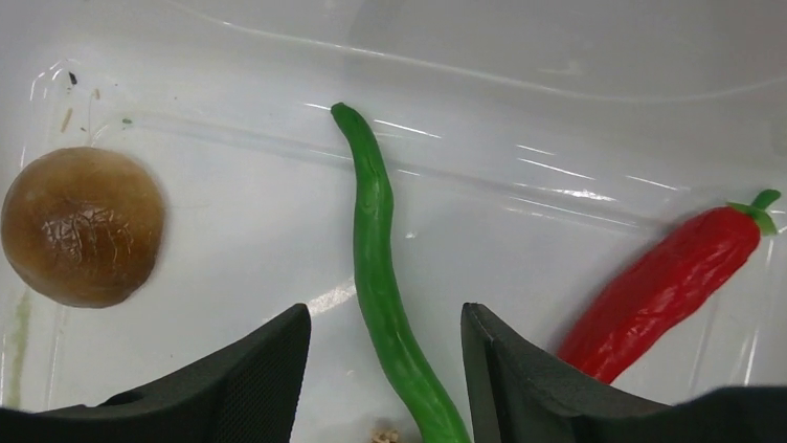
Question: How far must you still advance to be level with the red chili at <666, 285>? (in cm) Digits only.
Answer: 2.5

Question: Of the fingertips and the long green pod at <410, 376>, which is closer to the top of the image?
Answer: the fingertips

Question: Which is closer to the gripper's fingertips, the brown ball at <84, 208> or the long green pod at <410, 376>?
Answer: long green pod

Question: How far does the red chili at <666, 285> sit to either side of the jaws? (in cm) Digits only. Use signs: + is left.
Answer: -11.2

